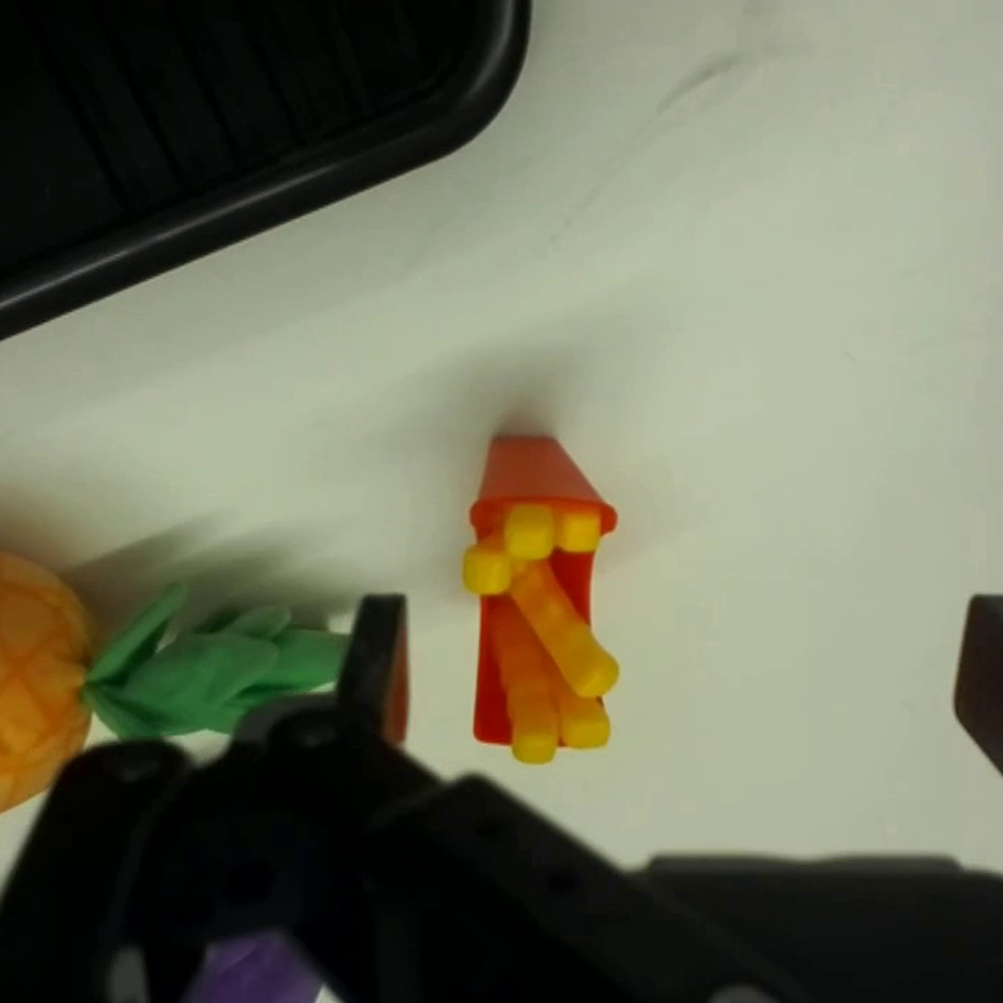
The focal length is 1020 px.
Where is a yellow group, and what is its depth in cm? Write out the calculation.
Pixel: (557, 666)
Edge pixels: (526, 505), (556, 748)
Span in the image = sqrt((556 - 526)^2 + (748 - 505)^2) = 245 px
Real span ≈ 6.0 cm
Distance = focal length * real span / span in the image = 1020 * 6.0 / 245 = 25.0 cm
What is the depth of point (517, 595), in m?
0.26
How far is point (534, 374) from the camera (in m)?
0.31
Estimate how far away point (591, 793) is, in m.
0.38
